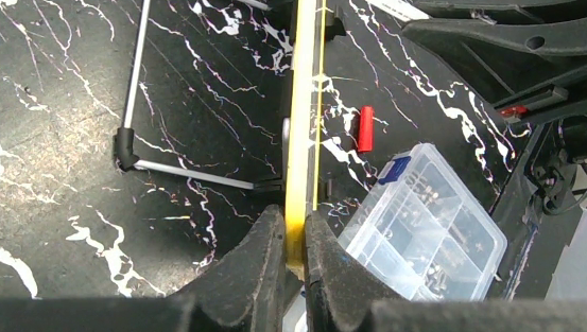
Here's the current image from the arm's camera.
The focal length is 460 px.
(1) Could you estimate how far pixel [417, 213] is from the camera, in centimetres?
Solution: 38.0 centimetres
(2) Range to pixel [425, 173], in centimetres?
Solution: 39.2 centimetres
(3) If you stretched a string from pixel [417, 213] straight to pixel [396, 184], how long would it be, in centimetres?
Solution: 3.3 centimetres
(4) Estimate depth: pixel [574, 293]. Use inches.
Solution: 21.5 inches
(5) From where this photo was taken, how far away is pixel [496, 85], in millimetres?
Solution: 290 millimetres
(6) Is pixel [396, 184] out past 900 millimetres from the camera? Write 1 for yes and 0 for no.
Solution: 0
